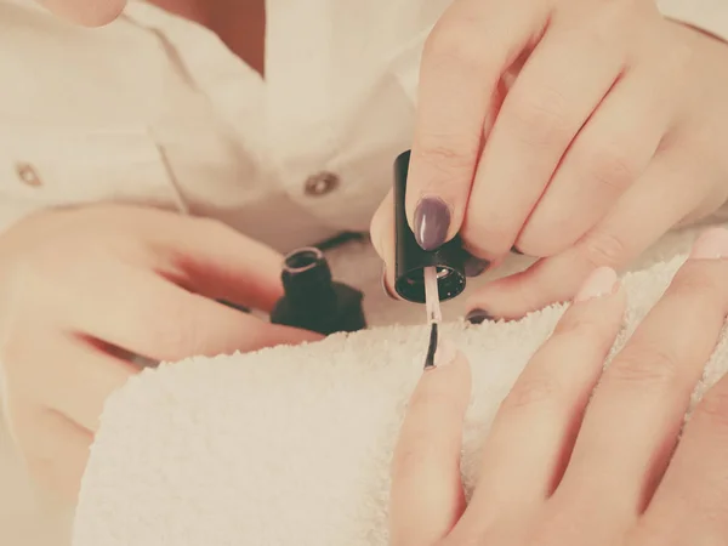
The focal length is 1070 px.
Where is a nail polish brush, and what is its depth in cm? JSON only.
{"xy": [424, 265], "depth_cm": 26.0}
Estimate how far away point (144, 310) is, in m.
0.315
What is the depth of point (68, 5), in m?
0.294
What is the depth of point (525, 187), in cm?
26.2
